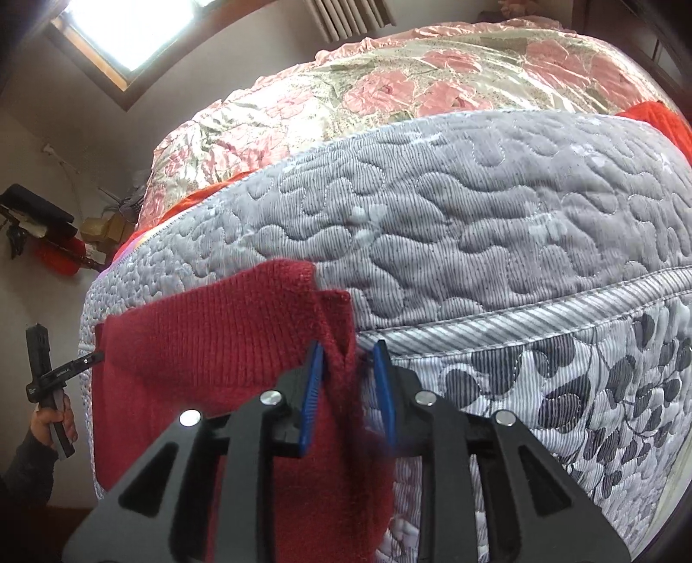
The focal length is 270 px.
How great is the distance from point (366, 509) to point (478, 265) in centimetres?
13.4

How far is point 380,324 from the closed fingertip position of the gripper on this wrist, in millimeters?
22

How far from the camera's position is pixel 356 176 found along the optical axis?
0.143 meters

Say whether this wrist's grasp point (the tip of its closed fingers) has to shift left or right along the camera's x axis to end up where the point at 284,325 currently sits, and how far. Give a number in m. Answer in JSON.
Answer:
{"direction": "left", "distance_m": 0.034}

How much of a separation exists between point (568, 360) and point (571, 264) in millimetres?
42

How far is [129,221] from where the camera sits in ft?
5.630

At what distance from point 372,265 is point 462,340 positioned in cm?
5.8

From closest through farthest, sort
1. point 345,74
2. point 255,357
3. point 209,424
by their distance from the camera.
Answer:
point 209,424 < point 255,357 < point 345,74

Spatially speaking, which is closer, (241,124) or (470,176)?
(470,176)

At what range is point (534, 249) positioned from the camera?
9.6 cm

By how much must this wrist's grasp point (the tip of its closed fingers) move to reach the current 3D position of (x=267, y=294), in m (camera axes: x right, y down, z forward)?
(-0.044, -0.030, 0.007)

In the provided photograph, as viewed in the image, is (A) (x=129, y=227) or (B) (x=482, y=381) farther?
(A) (x=129, y=227)

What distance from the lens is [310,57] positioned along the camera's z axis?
106.0cm

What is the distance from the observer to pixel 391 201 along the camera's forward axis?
0.424ft

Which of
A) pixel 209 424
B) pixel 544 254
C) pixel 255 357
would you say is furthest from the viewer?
pixel 255 357

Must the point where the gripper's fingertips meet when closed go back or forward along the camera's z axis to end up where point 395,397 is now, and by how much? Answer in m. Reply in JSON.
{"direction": "back", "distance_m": 0.048}

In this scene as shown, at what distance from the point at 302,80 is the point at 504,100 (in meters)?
0.634

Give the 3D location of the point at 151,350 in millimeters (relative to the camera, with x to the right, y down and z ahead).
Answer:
(-146, 50, 152)

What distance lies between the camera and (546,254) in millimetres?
93

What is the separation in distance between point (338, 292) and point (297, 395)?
0.197ft

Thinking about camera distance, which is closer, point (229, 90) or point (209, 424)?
point (209, 424)

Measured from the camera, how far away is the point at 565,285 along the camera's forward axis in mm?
86

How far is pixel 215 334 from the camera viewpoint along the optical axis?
0.141 metres

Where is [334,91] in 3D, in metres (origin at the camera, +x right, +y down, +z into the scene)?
(-0.037, -0.538, 0.601)

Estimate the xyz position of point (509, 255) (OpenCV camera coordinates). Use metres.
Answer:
(0.072, -0.012, 0.102)

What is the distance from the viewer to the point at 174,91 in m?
1.057

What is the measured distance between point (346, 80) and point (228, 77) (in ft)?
3.509
